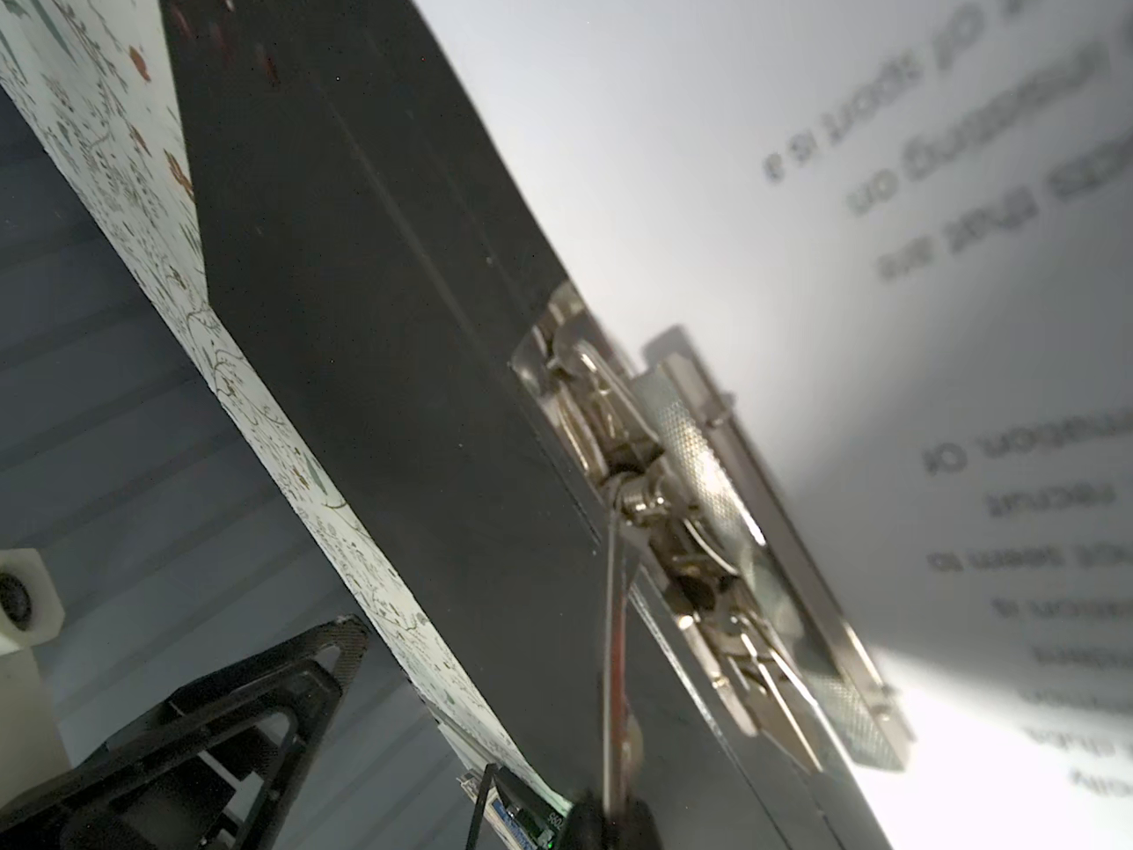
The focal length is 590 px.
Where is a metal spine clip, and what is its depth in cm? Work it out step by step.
Pixel: (646, 430)
Opposite edges: (560, 289), (828, 755)
Span in pixels = √((828 - 560)² + (755 - 289)²) = 538 px
Physical span ≈ 9.1 cm
Distance = focal length · physical span / span in pixels = 590 · 9.1 / 538 = 10.0 cm
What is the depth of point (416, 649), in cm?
44.7
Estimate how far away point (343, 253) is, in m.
0.143
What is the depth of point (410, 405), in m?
0.169
